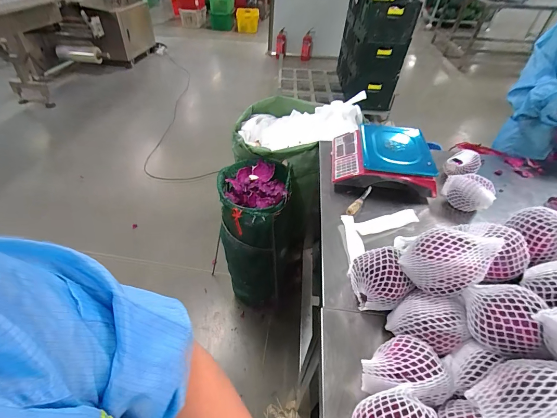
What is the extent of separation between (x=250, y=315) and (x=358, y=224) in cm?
84.3

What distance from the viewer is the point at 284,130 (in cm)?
145.4

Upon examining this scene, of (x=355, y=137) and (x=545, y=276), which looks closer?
(x=545, y=276)

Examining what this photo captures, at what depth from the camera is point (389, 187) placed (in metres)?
1.013

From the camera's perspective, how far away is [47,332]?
0.593 ft

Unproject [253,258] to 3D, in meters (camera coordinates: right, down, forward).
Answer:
(-0.117, 0.219, 1.283)

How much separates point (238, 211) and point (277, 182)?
11.81 inches

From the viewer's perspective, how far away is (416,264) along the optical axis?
59.2cm

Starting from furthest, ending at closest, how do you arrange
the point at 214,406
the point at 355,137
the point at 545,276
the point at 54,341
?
the point at 355,137 → the point at 545,276 → the point at 214,406 → the point at 54,341

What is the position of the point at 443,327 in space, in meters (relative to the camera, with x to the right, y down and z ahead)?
(0.296, 0.216, 0.549)

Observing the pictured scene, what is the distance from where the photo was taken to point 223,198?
112.8cm

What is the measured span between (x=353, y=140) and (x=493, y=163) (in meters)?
0.569

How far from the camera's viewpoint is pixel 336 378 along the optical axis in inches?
22.85

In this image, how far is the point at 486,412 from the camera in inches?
17.04

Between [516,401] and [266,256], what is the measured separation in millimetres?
926

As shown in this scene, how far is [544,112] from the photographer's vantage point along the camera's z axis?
1.246 m

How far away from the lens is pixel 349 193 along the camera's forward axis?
1.026 metres

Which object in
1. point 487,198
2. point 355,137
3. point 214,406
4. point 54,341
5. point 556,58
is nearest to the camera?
point 54,341

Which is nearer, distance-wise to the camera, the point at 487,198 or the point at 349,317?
the point at 349,317

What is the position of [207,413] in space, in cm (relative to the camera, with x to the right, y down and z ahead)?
(-7.0, 20.1, 27.4)

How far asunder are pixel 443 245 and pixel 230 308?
1.147 meters

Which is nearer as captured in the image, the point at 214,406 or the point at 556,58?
the point at 214,406

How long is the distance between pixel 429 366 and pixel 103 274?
519 millimetres
